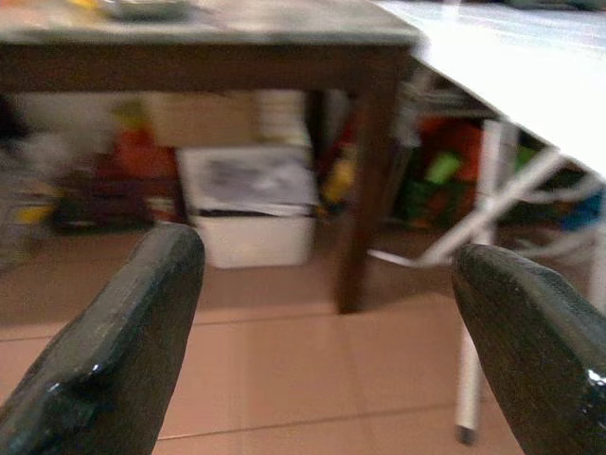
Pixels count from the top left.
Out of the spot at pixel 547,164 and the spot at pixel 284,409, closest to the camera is the spot at pixel 547,164.
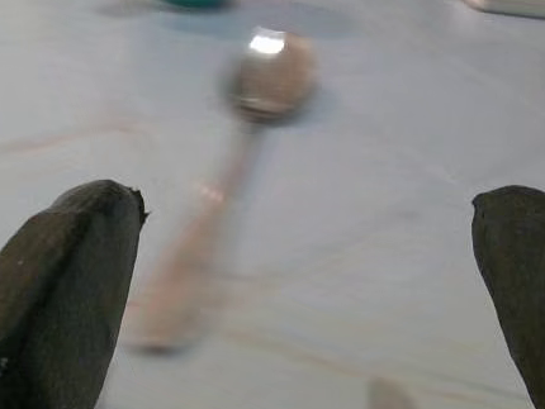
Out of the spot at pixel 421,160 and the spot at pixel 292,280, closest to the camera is the spot at pixel 292,280.
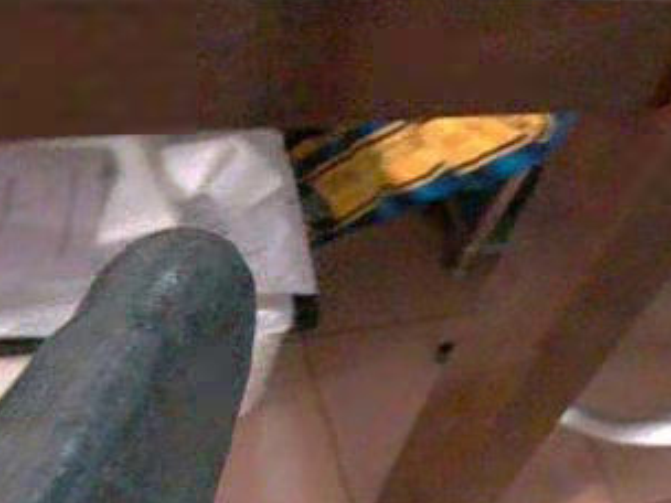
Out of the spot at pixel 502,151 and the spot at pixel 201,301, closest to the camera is the spot at pixel 201,301.
